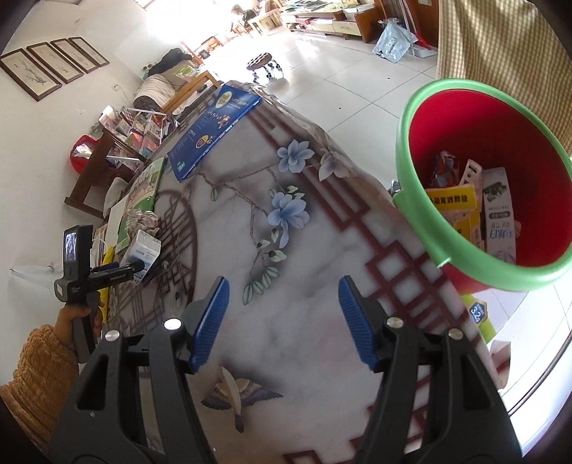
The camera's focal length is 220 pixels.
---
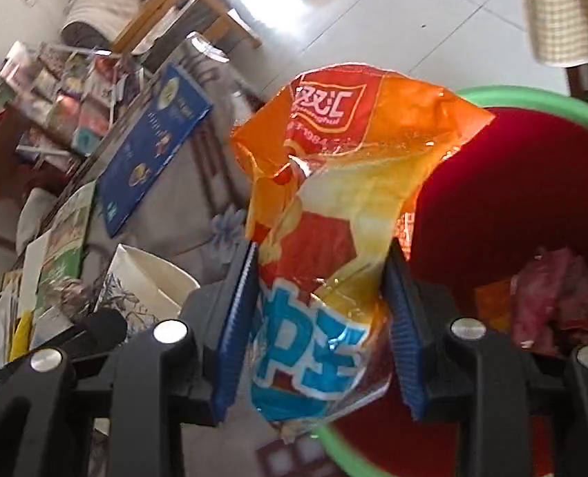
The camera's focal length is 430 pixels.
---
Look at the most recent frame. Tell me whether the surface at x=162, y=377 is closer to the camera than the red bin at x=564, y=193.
yes
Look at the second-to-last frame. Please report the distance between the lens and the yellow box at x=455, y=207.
19.0 cm
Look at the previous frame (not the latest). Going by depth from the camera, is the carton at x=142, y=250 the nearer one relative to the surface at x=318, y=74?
yes
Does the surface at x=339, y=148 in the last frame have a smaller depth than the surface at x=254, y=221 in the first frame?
yes
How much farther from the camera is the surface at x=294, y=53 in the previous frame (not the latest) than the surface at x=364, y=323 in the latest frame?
193.5 cm
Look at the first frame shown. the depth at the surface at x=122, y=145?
81.8 cm
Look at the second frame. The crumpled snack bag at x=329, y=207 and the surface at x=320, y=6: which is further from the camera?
the surface at x=320, y=6
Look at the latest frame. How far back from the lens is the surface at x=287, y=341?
11.0 cm
